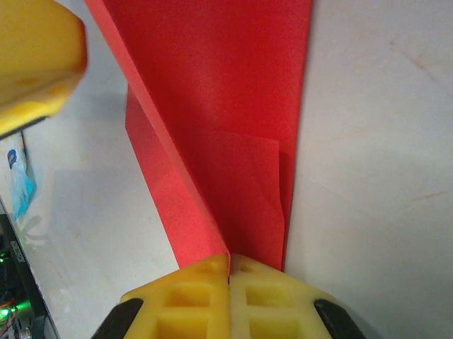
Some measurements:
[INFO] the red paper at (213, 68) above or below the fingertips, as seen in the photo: above
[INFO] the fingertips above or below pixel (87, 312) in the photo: above
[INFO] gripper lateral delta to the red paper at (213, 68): left by 6 mm
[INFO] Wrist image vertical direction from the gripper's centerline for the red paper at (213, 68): up
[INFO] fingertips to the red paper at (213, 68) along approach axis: 29 mm
